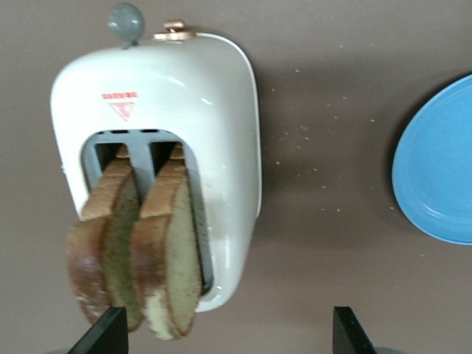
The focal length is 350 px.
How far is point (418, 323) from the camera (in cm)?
49.0
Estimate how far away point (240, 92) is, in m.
0.294
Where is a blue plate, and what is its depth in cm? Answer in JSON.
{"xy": [465, 165], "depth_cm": 38.1}
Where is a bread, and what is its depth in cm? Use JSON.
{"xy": [165, 249], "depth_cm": 20.4}
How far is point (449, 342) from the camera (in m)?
0.497
